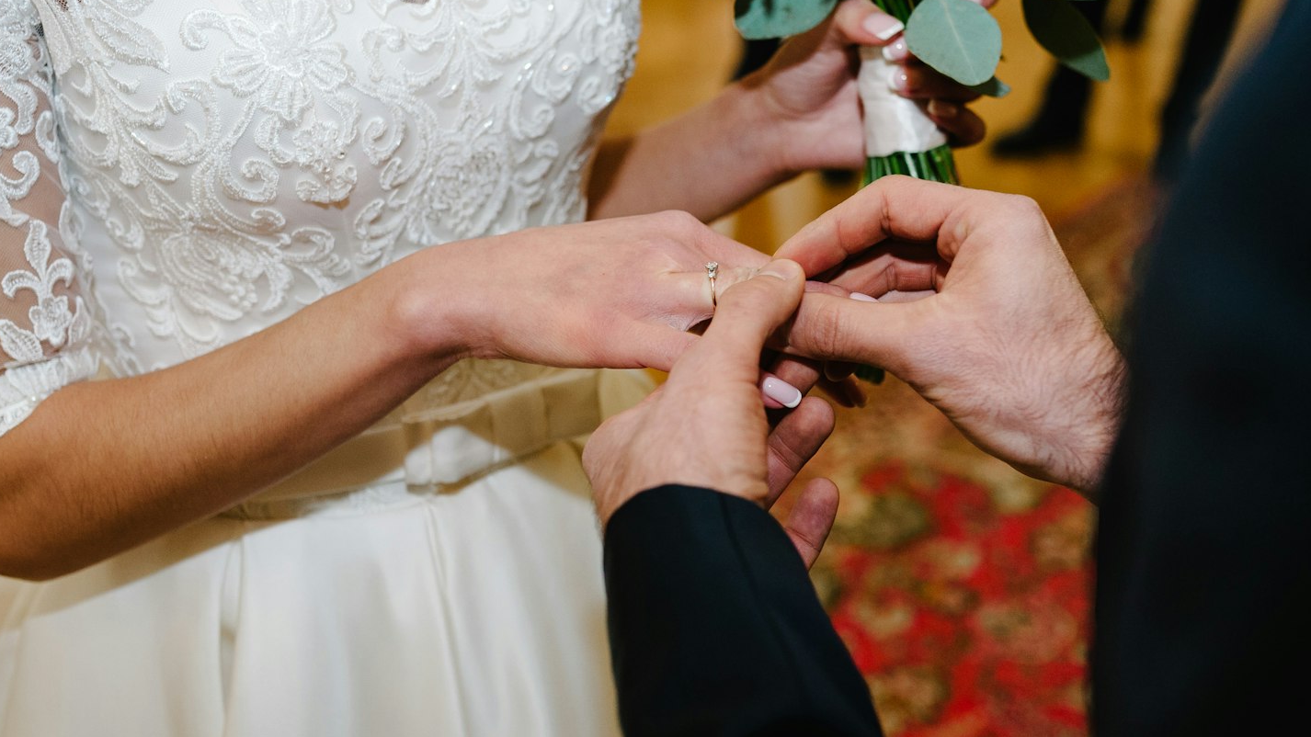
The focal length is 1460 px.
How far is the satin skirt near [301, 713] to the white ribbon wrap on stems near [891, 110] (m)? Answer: about 0.47 metres
